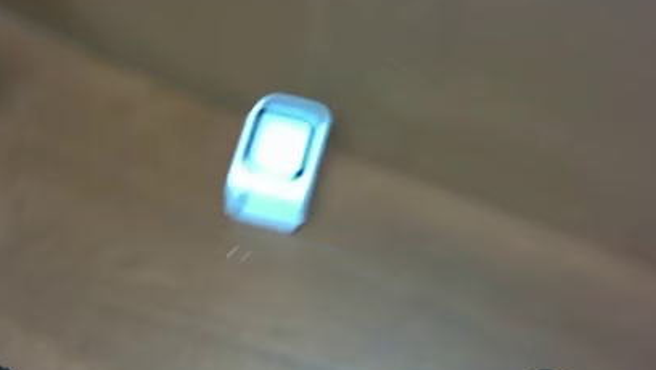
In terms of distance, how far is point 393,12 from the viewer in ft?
1.716

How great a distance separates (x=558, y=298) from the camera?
58.6 centimetres

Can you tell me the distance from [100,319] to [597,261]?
554 millimetres

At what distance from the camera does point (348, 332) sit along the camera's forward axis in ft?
1.774

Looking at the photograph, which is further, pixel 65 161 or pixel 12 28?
pixel 12 28

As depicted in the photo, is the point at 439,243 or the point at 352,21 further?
the point at 439,243

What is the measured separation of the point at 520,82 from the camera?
20.50 inches

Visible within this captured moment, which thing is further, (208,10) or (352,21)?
(208,10)

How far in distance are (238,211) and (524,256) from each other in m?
0.331

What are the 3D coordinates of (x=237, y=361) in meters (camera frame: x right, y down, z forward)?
(-0.092, 0.177, 0.510)

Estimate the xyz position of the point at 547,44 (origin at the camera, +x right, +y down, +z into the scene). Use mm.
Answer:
(191, -123, 483)

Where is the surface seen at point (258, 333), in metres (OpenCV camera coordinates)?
(-0.073, 0.154, 0.531)

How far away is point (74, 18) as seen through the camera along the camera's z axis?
0.757m

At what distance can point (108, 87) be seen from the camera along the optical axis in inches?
29.39

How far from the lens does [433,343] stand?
541mm

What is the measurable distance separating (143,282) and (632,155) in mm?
510

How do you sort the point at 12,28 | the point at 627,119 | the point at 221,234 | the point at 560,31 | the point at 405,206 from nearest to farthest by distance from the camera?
1. the point at 560,31
2. the point at 627,119
3. the point at 221,234
4. the point at 405,206
5. the point at 12,28

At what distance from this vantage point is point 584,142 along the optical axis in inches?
21.22

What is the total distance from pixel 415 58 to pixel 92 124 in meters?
0.443

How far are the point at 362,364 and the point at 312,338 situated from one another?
2.19 inches

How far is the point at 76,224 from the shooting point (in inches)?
23.41

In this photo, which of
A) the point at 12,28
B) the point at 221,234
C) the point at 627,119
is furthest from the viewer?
the point at 12,28

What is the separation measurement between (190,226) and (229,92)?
210 millimetres
